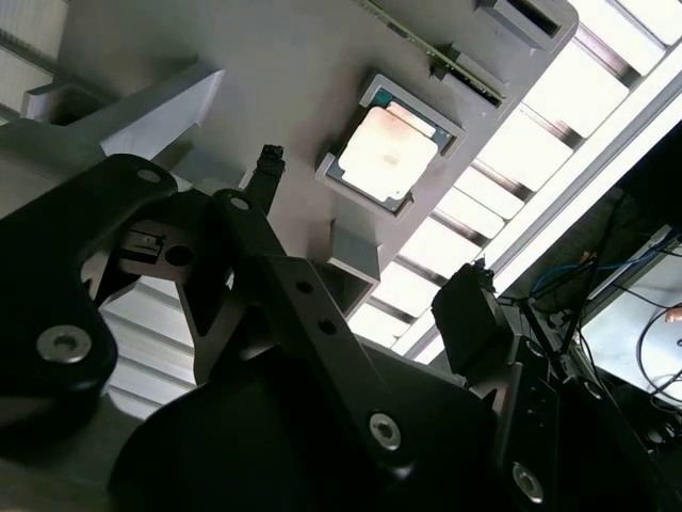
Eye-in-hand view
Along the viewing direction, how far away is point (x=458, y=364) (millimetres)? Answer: Approx. 126 millimetres.
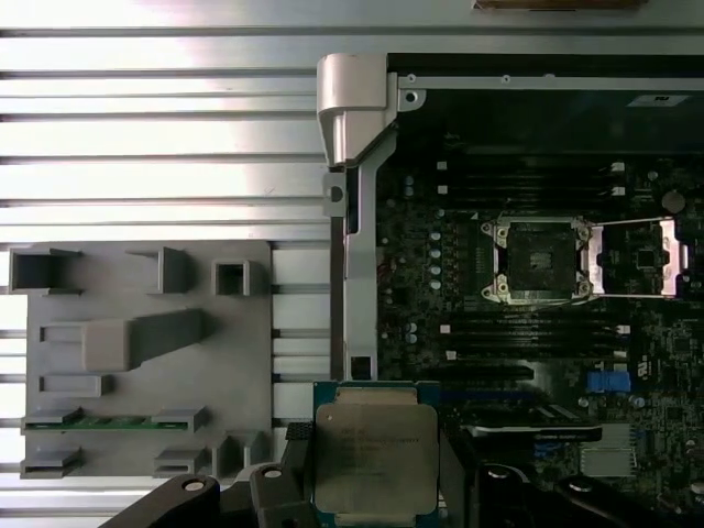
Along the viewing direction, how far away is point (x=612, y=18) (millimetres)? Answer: Approx. 404 millimetres.
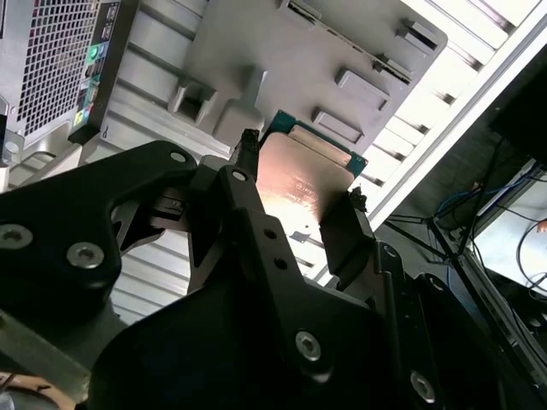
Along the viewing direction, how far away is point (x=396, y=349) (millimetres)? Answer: Approx. 72 millimetres.
